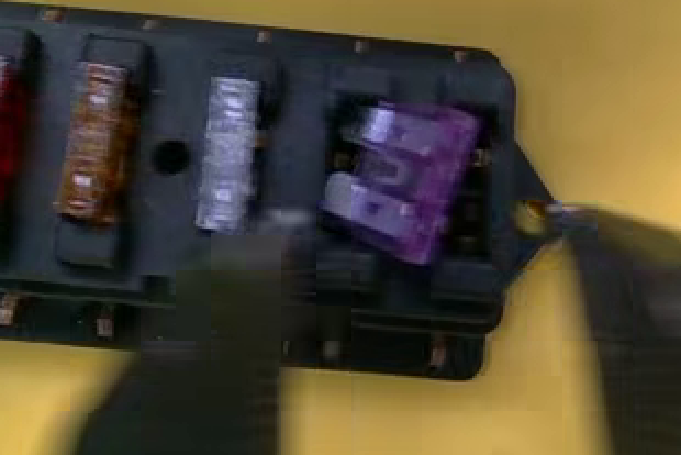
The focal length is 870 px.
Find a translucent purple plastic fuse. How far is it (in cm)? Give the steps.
Pixel: (392, 203)
Opposite edges: (372, 244), (420, 107)
Size in pixels = sqrt((420 - 372)^2 + (244 - 107)^2) = 145 px
Real size ≈ 1.9 cm
Distance = focal length * real size / size in pixels = 870 * 1.9 / 145 = 11.4 cm
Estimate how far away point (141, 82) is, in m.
0.114
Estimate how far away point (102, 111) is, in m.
0.110
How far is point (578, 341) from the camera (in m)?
0.130
